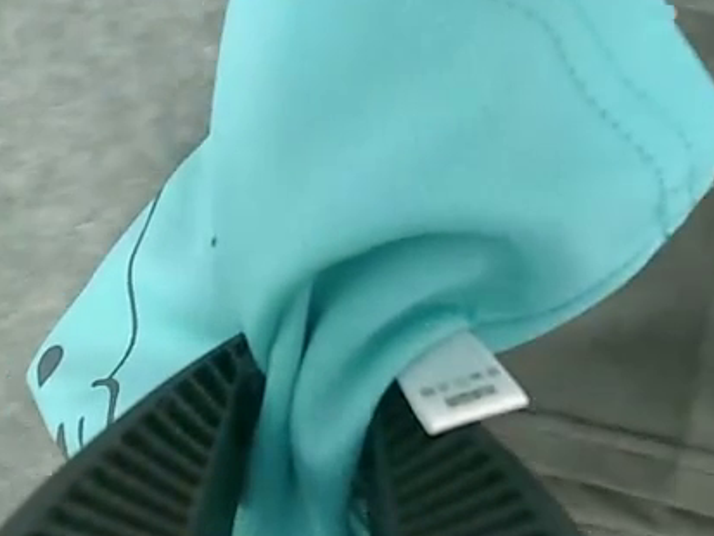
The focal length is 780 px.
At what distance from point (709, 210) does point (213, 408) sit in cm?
20.8

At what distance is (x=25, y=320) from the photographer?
270 millimetres

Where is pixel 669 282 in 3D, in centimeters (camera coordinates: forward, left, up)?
(25.8, -10.3, -0.5)

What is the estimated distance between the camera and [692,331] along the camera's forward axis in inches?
10.19

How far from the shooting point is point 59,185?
27.0 cm

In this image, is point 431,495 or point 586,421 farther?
point 586,421

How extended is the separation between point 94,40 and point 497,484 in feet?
0.758

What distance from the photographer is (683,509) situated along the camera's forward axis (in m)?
0.274

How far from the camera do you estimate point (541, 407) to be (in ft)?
0.832

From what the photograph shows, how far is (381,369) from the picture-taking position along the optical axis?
116 millimetres

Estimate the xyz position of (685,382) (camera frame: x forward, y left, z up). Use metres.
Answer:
(0.259, -0.108, -0.038)

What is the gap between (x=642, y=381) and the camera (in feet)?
0.843

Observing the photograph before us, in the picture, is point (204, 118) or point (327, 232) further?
point (204, 118)

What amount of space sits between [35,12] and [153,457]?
0.724 ft

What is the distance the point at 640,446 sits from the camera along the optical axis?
0.843ft

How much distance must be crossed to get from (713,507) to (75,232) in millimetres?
239
